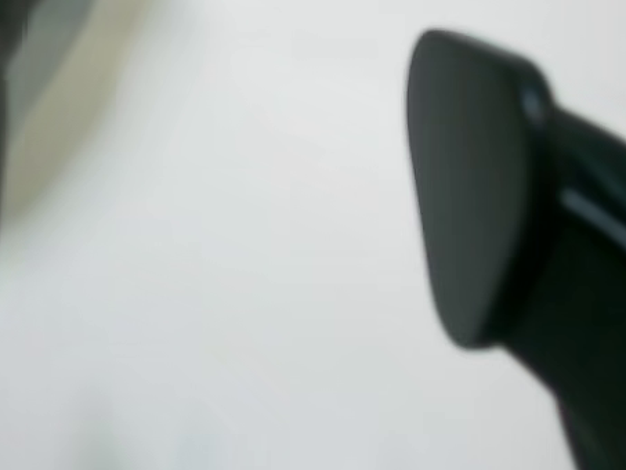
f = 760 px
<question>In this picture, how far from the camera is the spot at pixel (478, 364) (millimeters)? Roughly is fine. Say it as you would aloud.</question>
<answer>Two hundred forty-four millimetres</answer>
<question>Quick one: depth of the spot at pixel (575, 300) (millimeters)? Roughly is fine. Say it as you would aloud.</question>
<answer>Seventy-nine millimetres</answer>
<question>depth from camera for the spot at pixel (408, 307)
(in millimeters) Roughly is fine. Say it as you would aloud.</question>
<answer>Two hundred thirty-four millimetres</answer>
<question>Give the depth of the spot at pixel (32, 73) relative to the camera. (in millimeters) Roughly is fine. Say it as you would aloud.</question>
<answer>One hundred ninety-two millimetres</answer>
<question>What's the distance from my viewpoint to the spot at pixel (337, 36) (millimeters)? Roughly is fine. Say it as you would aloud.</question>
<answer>Two hundred twenty-nine millimetres</answer>
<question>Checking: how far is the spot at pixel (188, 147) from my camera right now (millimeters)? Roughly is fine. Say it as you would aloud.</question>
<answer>Two hundred nine millimetres</answer>
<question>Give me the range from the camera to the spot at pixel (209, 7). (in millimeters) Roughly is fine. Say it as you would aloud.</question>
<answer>Two hundred thirteen millimetres</answer>
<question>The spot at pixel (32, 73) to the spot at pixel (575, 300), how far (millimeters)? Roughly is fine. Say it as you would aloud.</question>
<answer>One hundred fifty-nine millimetres</answer>
